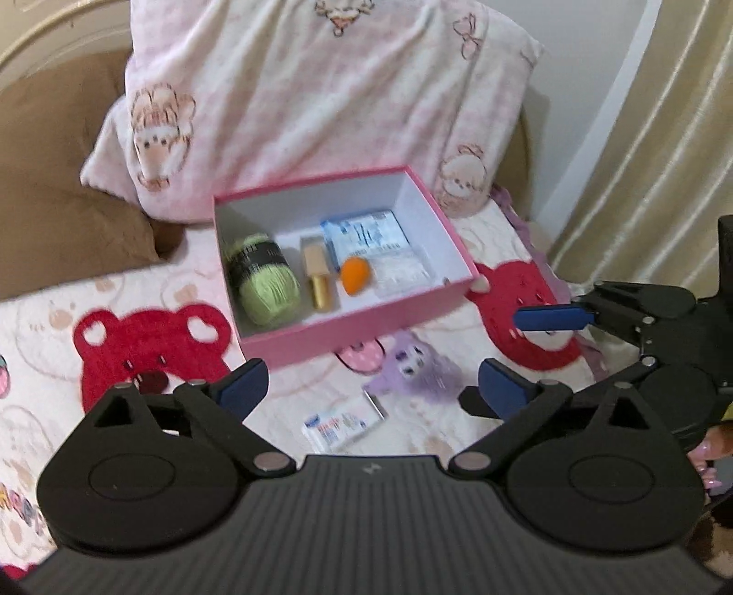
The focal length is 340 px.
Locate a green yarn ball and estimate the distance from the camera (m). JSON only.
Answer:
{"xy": [264, 279], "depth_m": 0.386}

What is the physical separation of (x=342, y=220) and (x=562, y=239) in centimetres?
61.1

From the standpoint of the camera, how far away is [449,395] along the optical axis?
413 mm

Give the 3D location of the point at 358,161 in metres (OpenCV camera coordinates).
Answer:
(-0.016, -0.187, 0.491)

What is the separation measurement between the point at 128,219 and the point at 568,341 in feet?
2.300

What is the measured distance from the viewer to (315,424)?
363 mm

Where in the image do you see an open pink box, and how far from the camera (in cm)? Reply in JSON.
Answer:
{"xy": [321, 341], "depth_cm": 38.1}

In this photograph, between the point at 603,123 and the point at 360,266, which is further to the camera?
the point at 603,123

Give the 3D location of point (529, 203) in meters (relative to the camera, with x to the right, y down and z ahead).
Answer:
(0.510, -0.263, 0.989)

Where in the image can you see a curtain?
(664, 137)

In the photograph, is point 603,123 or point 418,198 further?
point 603,123

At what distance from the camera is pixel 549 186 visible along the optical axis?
972mm

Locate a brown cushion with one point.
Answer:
(55, 183)

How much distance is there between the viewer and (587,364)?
479 millimetres

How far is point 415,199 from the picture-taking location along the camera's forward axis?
1.631 feet

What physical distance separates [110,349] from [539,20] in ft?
3.282

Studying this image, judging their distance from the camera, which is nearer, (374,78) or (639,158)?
(374,78)

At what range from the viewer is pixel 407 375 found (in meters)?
0.393

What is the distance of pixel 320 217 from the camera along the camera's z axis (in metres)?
0.513

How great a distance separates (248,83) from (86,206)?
285 millimetres

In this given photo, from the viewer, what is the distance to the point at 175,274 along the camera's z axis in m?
0.437

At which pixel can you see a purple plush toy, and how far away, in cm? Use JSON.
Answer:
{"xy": [419, 366], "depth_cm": 40.3}

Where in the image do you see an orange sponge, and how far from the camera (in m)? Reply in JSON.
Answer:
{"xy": [355, 275], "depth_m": 0.465}
